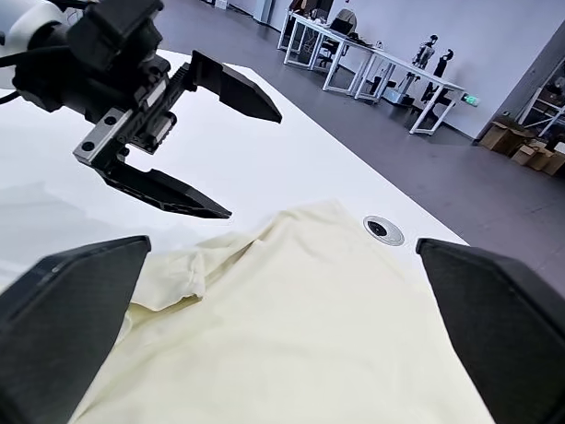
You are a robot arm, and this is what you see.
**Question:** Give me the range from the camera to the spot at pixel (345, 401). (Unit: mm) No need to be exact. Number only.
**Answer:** 189

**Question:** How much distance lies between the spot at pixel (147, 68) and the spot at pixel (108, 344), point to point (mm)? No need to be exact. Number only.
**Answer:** 187

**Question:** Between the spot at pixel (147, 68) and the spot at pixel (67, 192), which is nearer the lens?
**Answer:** spot at pixel (147, 68)

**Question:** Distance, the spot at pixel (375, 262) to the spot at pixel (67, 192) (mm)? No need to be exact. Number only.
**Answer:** 334

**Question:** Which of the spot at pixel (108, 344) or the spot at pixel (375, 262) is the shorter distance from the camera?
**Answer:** spot at pixel (108, 344)

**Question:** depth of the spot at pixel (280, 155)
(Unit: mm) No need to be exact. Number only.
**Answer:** 485

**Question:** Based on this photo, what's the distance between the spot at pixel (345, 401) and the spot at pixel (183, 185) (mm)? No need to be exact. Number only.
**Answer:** 188

